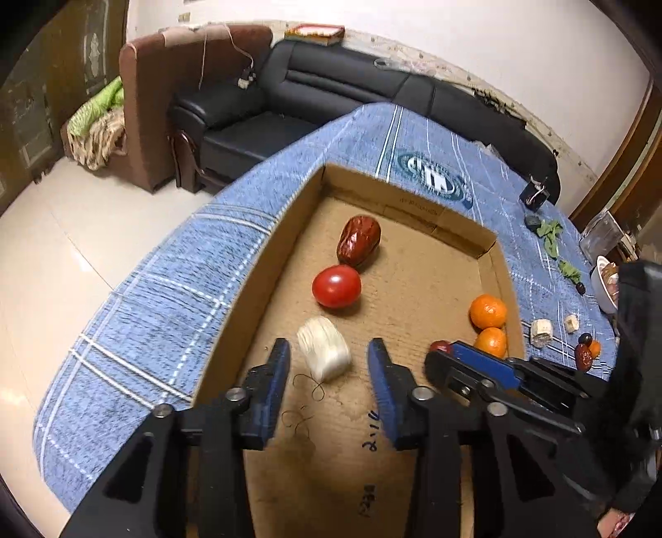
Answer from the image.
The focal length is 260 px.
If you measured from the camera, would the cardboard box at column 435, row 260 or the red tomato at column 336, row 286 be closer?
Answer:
the red tomato
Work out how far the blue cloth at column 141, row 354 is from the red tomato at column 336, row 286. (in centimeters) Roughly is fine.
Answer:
about 13 centimeters
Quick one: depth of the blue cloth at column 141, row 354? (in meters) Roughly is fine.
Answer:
about 0.12 meters
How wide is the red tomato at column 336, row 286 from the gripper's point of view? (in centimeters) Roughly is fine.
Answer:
about 3 centimeters
